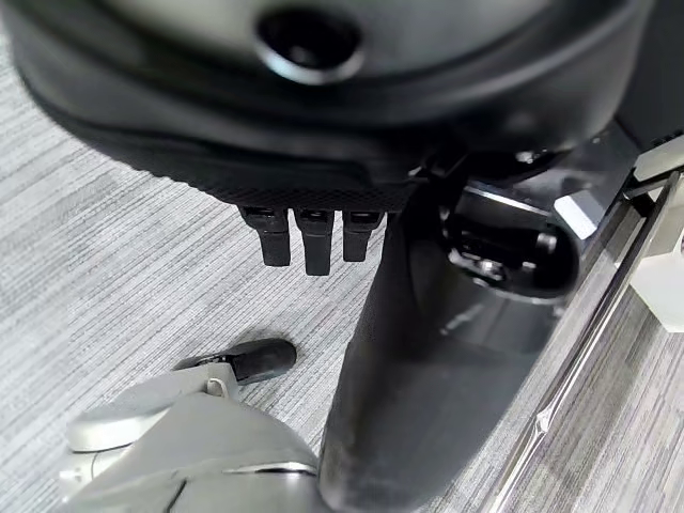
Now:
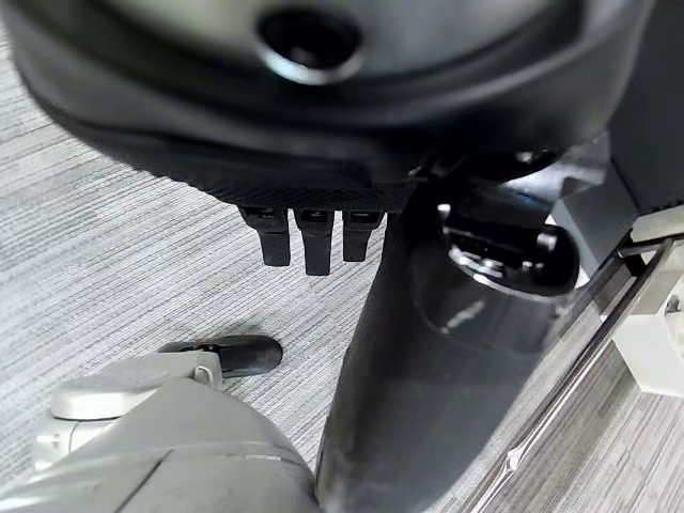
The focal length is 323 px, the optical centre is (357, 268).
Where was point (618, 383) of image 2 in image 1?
[642, 328]
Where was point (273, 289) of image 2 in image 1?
[276, 290]
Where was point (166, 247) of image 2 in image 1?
[162, 266]
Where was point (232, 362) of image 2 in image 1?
[248, 369]
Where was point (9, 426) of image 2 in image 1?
[43, 465]
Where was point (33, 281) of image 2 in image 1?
[40, 321]
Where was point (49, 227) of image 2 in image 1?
[45, 265]
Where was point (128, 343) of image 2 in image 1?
[143, 366]
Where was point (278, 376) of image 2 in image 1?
[295, 375]
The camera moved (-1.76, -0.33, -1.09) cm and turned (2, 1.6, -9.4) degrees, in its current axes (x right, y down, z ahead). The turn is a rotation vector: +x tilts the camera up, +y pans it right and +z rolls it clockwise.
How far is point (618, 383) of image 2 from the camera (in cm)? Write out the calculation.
Match in image 1: (642, 328)
Lens distortion: small
With the camera's turn undone = (642, 328) rotated by (-2, -1.6, 9.4) degrees = (615, 383)
Disparity in x = 615 − 618 = -3 px, too small to triangulate
Depth by eye ≈ 92.7 cm
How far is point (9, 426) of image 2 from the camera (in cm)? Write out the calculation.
Match in image 1: (43, 465)
Lens distortion: too large to triangulate
Depth by eye ≈ 48.2 cm
